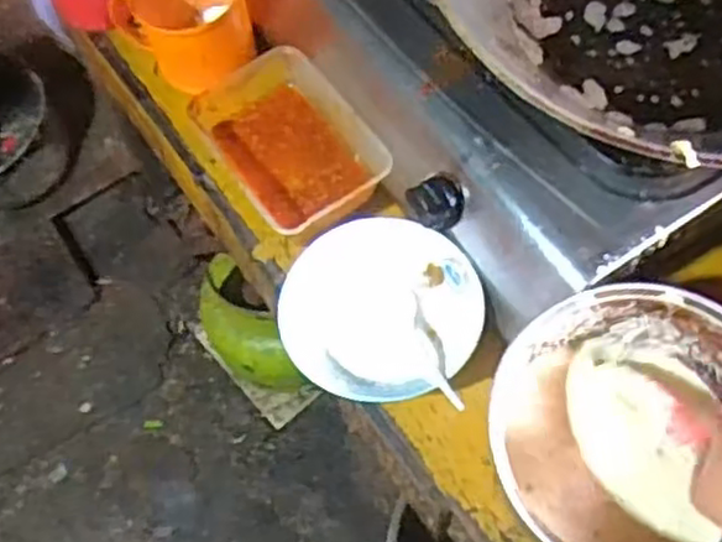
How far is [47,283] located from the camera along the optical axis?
1.496 m

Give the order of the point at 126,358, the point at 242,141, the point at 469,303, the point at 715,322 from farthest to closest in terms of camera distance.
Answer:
the point at 126,358, the point at 242,141, the point at 469,303, the point at 715,322

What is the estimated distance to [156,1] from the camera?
0.809 meters

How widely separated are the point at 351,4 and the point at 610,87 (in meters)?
0.238

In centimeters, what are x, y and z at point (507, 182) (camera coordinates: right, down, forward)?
(11.5, -6.9, 67.4)

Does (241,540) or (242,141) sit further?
(241,540)

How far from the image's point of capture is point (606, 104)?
0.637m

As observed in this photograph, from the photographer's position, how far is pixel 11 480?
136.8 cm

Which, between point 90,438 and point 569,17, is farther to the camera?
point 90,438

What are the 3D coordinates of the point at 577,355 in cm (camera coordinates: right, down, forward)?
(17.0, 6.7, 66.9)

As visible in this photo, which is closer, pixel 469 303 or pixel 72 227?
pixel 469 303

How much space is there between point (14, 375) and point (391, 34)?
1.013 meters

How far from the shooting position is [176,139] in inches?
33.30

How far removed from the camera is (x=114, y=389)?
1.425 m

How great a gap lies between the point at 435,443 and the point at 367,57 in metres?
0.336

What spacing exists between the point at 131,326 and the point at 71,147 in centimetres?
37.3

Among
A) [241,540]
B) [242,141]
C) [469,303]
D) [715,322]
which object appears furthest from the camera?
[241,540]

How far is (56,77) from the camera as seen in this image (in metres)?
1.552

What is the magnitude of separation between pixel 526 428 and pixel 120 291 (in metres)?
1.034

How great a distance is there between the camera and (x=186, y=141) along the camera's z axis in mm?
810

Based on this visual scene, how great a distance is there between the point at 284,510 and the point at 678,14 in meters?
0.932

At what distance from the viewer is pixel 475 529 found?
2.141 feet

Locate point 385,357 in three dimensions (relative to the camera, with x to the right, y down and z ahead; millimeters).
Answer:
(20, 71, 693)
